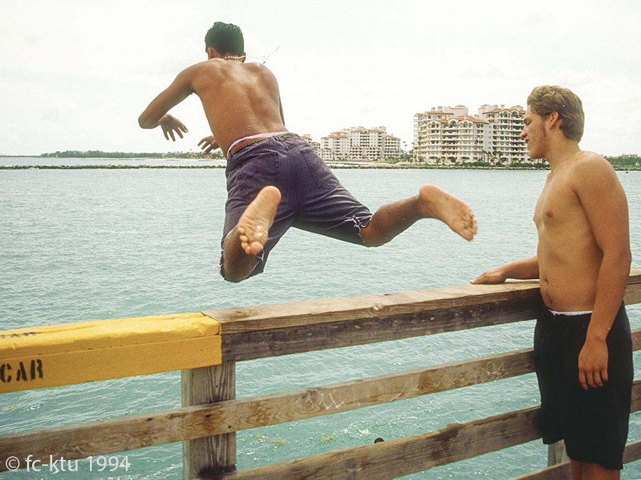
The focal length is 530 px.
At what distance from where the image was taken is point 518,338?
1185 cm

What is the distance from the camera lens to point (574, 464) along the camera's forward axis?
234 cm

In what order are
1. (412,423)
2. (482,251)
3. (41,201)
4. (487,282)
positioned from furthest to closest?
(41,201), (482,251), (412,423), (487,282)

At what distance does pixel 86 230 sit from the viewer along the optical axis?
3474cm

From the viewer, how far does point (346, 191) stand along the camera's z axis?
2772 millimetres

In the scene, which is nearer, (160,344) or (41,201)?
(160,344)

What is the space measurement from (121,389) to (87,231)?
90.0 feet

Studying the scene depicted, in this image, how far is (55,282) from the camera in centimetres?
1923

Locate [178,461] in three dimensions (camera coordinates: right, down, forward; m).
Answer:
(-1.76, 2.75, 6.60)

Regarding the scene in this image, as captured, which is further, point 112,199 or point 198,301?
point 112,199

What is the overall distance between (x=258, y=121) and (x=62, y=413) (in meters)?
7.62

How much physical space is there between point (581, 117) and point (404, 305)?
1.22m

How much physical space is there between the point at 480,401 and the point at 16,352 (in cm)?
817

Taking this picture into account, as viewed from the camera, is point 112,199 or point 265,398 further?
point 112,199

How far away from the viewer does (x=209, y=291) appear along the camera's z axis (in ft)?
59.1

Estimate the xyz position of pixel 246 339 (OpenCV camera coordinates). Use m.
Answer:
(-0.25, 0.34, 1.80)

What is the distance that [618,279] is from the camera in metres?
2.14

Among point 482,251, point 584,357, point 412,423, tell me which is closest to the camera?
point 584,357

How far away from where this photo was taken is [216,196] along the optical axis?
69.2m

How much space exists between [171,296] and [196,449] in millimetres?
16251

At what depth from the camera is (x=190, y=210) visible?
1936 inches

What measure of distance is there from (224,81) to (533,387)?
8.44 meters

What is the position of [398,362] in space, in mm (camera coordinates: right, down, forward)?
(1573, 2468, 10727)
